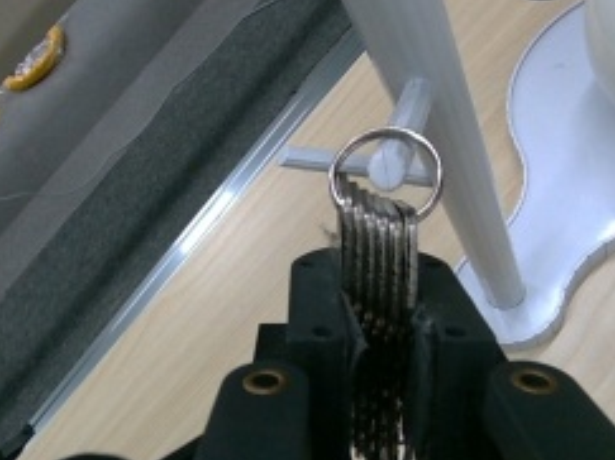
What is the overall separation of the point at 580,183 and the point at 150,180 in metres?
1.228

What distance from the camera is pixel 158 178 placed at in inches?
54.13

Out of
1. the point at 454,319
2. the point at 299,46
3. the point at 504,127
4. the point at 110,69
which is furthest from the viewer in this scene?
the point at 110,69

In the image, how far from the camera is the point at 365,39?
126 mm

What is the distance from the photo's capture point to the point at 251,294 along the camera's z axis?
1.189 ft

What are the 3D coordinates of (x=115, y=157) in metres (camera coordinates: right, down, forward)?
(-0.513, -0.191, 1.481)

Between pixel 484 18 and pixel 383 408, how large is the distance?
343mm

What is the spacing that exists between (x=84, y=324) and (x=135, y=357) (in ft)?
3.240

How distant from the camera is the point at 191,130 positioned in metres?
1.399

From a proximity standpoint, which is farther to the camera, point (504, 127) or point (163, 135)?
point (163, 135)

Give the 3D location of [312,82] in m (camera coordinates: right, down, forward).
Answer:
(0.012, -0.341, 1.283)

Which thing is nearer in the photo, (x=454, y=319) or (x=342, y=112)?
(x=454, y=319)

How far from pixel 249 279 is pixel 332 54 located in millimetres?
1008

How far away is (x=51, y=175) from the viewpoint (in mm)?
1566

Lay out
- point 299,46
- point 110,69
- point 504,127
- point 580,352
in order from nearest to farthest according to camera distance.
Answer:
point 580,352, point 504,127, point 299,46, point 110,69

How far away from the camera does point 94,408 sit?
37.7 cm

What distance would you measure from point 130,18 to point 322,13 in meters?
0.703

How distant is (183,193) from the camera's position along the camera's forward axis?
1.313m

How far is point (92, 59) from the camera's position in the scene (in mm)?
1738

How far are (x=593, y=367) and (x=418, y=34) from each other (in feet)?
0.680

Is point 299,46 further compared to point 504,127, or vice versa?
point 299,46

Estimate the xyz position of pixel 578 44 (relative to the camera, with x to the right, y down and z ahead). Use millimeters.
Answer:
(156, -107, 316)

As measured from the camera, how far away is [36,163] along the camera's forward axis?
5.335 ft
